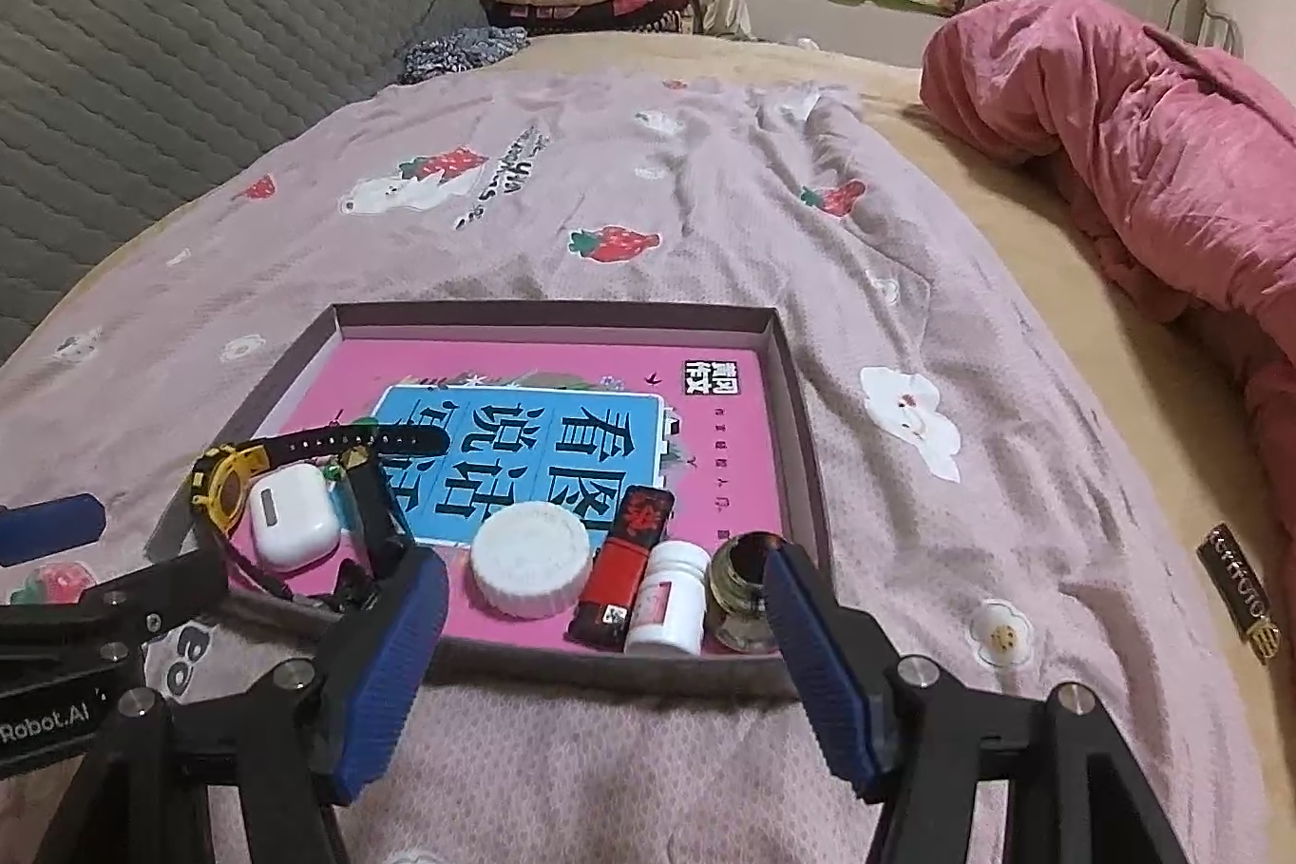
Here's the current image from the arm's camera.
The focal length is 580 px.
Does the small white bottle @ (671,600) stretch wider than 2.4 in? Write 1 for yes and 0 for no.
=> 0
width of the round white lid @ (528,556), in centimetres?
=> roughly 4.8 cm
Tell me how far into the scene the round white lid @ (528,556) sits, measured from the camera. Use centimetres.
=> Approximately 22.5 cm.
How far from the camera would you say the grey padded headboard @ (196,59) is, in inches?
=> 23.5 in from the camera.
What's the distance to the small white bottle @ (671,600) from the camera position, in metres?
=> Roughly 0.197 m from the viewpoint.
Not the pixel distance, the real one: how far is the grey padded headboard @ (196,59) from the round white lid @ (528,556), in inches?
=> They're about 35.8 in apart.
